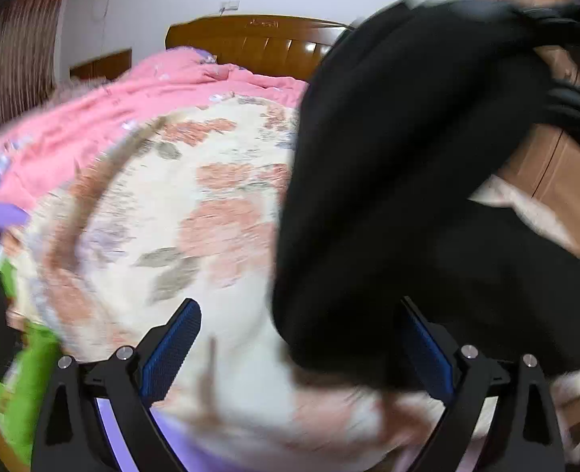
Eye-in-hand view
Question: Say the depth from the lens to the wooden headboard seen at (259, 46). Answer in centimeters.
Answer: Somewhere near 139.3cm.

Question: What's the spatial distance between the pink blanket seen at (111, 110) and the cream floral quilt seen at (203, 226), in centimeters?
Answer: They're about 74.0cm apart.

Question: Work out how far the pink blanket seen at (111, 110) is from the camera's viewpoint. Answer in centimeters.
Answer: Estimated at 57.0cm.

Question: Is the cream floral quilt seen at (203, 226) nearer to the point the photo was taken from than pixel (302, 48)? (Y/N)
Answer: Y.

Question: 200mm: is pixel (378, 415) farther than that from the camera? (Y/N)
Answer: N.

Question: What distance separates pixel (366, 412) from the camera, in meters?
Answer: The depth is 0.115m.

